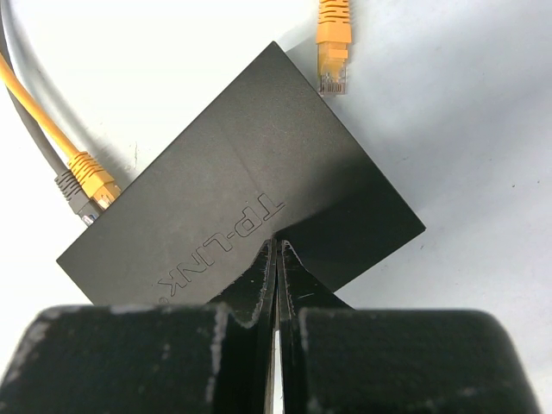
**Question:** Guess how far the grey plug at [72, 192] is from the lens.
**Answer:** I'd estimate 17.2 cm.

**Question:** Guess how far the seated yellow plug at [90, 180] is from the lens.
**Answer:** I'd estimate 16.8 cm.

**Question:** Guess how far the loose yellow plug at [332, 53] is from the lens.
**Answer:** I'd estimate 14.3 cm.

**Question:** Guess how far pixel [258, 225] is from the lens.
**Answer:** I'd estimate 15.0 cm.

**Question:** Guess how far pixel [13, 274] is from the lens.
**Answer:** I'd estimate 21.4 cm.

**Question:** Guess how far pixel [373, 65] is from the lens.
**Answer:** I'd estimate 14.9 cm.

